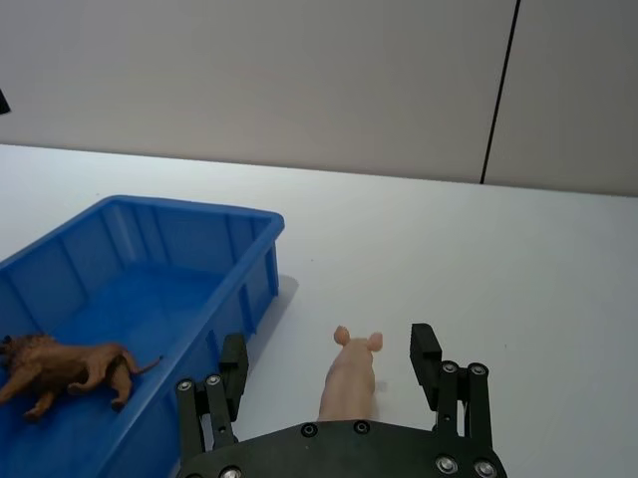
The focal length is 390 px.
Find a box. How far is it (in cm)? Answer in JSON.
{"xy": [250, 270], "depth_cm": 27.3}
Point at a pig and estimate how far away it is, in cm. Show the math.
Location: (349, 382)
Opposite edges: (328, 373), (375, 380)
Span in the image = sqrt((375 - 328)^2 + (380 - 373)^2) = 48 px
Real span ≈ 2.7 cm
Depth = focal length * real span / span in the image = 390 * 2.7 / 48 = 21.9 cm
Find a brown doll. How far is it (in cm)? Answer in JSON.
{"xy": [65, 369], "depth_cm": 25.2}
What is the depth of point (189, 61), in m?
0.54
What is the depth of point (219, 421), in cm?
13.3
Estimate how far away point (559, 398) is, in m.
0.26
